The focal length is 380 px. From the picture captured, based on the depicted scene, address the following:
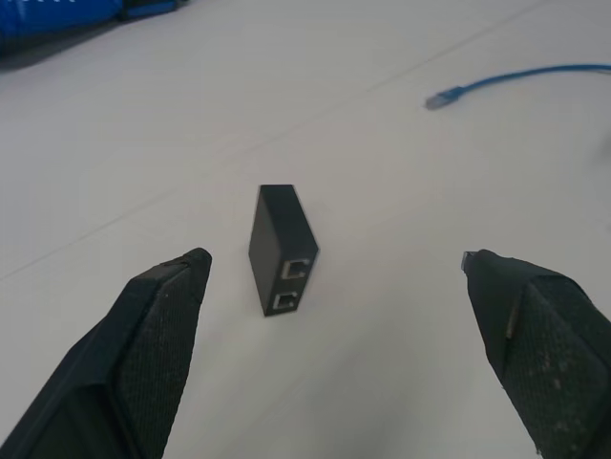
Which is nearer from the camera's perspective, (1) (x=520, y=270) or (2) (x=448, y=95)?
(1) (x=520, y=270)

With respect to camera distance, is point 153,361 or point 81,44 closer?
point 153,361

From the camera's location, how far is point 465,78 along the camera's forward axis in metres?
0.355

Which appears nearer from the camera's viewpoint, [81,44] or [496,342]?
[496,342]

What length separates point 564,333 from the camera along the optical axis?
0.205 ft

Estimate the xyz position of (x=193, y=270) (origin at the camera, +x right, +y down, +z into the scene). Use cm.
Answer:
(-2.7, 0.9, 9.0)

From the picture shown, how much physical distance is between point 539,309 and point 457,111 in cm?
29.2

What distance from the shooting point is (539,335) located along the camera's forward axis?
0.068m

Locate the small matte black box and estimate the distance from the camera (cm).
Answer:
(280,251), 15.9 cm

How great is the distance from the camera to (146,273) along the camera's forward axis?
80mm

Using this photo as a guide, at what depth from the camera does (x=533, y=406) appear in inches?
2.78

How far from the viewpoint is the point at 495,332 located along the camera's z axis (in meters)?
0.083

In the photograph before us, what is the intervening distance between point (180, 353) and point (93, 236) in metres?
0.175

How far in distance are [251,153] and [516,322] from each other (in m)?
0.229

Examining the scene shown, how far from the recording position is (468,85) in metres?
0.347

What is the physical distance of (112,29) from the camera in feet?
1.292

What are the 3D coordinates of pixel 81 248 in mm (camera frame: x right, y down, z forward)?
(-130, 10, 217)

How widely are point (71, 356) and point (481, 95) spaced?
37.0 centimetres
